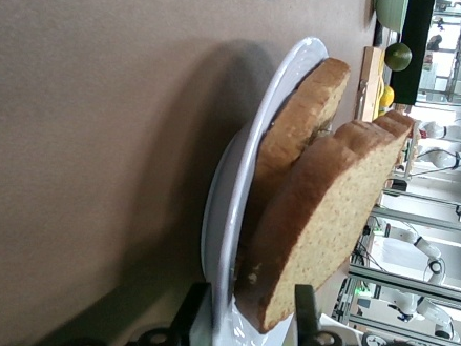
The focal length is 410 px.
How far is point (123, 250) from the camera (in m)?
0.151
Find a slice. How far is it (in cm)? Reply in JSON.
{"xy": [311, 224], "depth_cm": 17.4}
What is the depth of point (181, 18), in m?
0.160
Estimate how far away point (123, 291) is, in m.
0.155
